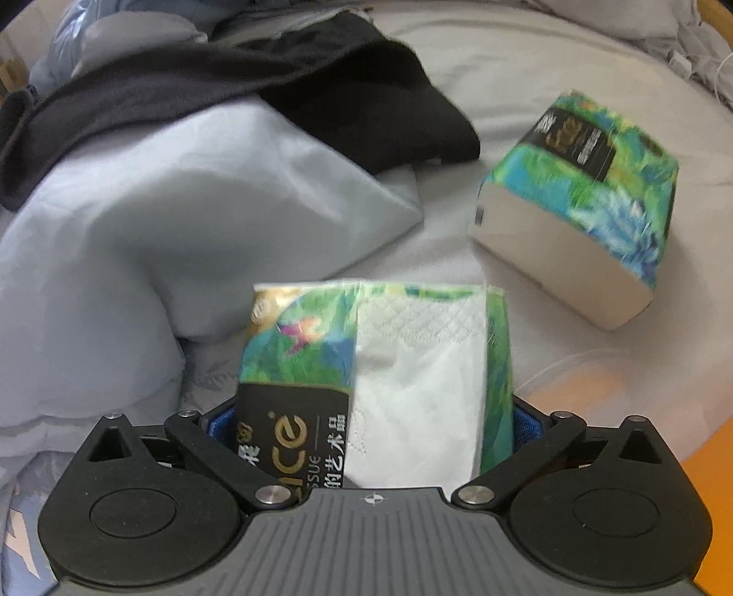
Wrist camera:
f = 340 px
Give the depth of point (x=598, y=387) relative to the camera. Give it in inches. ~5.8 in
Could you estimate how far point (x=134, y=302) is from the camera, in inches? ~4.7 in
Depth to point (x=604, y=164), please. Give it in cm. ~14.0 cm
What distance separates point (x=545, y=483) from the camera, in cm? ~6.0 cm
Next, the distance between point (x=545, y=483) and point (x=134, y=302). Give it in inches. ~6.2 in
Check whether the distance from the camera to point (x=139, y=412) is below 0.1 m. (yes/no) no
